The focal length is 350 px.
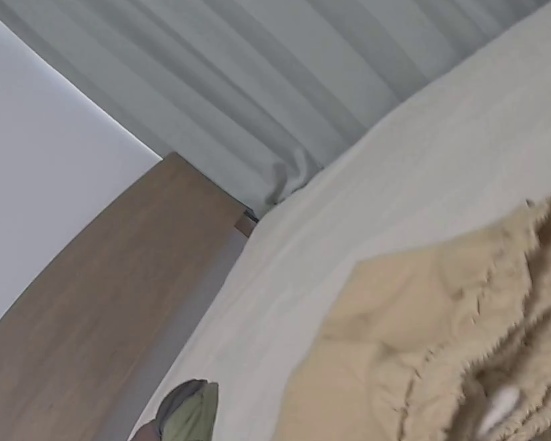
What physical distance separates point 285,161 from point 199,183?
1.226 ft

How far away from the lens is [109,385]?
0.899 metres

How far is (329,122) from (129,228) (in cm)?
76.5

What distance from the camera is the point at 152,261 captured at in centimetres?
117.7

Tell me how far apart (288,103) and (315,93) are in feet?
0.339

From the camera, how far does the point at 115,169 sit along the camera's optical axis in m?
1.362

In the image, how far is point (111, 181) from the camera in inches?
52.21

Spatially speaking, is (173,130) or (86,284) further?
(173,130)

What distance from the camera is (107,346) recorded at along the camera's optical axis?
96.0 centimetres

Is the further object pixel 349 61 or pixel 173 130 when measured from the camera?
pixel 173 130

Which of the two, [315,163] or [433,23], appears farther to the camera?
[315,163]

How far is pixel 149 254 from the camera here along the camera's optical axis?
1.182 meters

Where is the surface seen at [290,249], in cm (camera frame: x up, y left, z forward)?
(-6.4, -3.2, 76.3)

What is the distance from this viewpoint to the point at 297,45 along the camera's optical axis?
101.1 centimetres

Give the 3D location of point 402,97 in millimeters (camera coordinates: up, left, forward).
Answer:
(388, -373, 1004)

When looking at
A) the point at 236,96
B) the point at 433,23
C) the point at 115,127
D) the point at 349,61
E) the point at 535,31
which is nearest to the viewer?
the point at 535,31

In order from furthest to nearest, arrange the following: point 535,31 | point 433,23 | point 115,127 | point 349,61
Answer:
point 115,127, point 349,61, point 433,23, point 535,31

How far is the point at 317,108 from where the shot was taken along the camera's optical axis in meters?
1.151

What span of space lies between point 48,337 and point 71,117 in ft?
2.913

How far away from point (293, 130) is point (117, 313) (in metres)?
0.817

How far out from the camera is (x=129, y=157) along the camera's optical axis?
4.662 ft

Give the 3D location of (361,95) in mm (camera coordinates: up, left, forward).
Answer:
(393, -252, 1034)

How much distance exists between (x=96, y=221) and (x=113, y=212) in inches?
2.72
